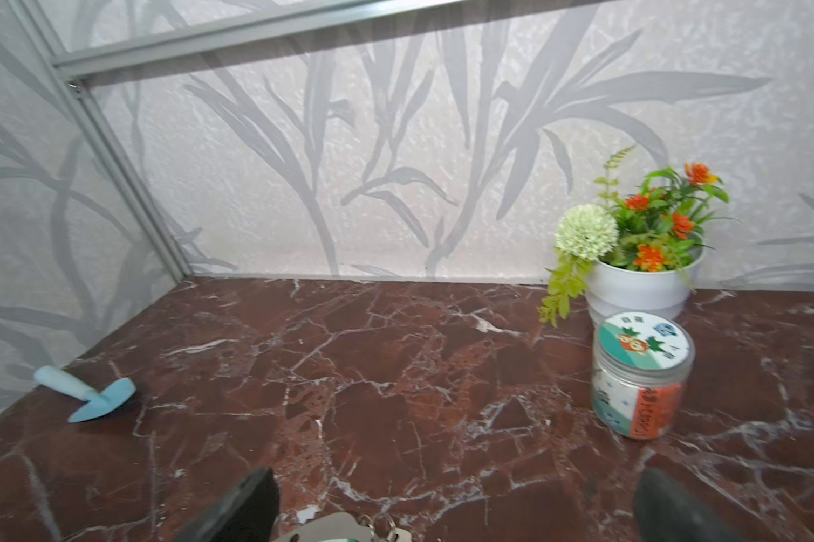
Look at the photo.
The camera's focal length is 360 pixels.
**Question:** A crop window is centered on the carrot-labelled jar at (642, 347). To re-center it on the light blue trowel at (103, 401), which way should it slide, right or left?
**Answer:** left

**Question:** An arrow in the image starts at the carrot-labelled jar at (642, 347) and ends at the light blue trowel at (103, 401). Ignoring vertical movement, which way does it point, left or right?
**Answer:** left

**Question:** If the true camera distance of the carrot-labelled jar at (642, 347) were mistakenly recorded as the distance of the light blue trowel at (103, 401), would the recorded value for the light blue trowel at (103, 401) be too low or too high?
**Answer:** too low

